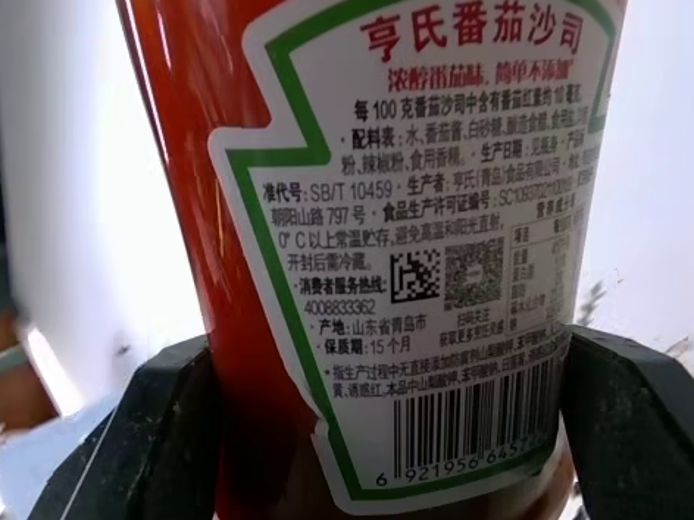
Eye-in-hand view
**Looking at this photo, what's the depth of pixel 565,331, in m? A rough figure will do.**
0.08m.

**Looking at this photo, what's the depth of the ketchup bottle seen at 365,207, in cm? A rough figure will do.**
6cm.

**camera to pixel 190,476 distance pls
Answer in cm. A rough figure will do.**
7cm.

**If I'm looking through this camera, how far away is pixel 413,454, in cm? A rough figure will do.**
7cm.

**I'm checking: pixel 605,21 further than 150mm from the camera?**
No.

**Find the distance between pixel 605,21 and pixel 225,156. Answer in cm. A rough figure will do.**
5cm.

